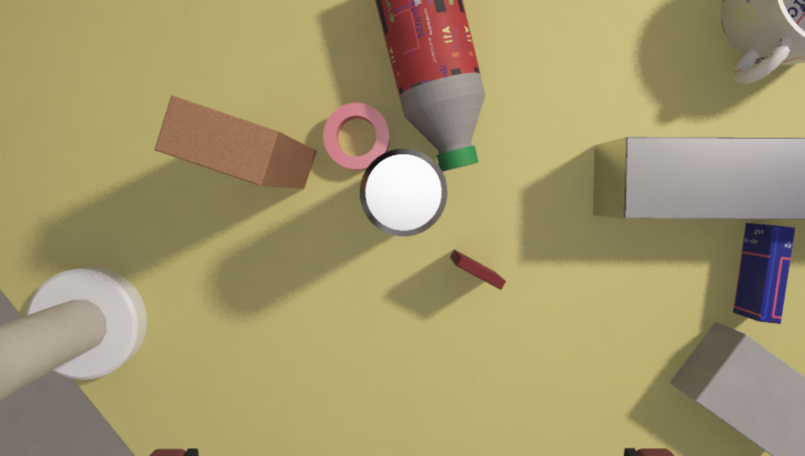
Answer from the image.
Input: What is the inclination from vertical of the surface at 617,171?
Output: Approx. 0°.
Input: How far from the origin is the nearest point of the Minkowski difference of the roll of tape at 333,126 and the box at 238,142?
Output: Approx. 0.4 inches.
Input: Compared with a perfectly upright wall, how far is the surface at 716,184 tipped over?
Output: Approx. 90°.
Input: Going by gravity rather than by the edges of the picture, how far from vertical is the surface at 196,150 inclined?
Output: Approx. 90°.
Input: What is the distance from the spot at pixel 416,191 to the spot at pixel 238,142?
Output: Approx. 4.2 inches.
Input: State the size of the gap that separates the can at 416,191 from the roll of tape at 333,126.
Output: Approx. 0.2 inches.
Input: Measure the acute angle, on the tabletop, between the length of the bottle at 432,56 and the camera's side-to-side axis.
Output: Approx. 76°.
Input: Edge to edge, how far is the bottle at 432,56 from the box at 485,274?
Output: Approx. 2.5 inches.
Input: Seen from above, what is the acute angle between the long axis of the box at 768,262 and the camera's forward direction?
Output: Approx. 4°.
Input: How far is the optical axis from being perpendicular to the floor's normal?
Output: Approx. 87°.
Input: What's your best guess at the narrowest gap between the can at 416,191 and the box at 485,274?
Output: Approx. 1.4 inches.
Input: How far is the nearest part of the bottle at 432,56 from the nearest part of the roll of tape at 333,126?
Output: Approx. 0.6 inches.
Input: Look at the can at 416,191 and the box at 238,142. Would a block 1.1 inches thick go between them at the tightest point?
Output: Yes.
